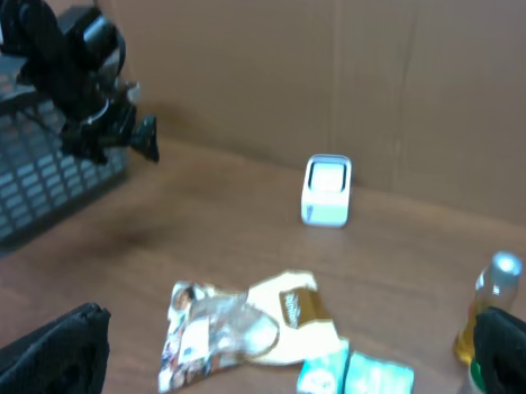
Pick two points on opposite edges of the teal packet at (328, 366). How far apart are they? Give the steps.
Actual span ≈ 5.2 cm
Edges: (302, 366), (345, 366)
Span in the image = 345 - 302 = 43 px
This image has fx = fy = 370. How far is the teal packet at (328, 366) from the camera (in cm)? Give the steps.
Depth = focal length * actual span / span in the image = 370 * 5.2 / 43 = 44.7 cm
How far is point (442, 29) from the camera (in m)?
0.597
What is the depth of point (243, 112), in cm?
90.4
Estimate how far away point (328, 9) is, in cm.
67.1
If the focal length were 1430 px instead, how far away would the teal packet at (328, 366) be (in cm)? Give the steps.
Depth = focal length * actual span / span in the image = 1430 * 5.2 / 43 = 172.9 cm
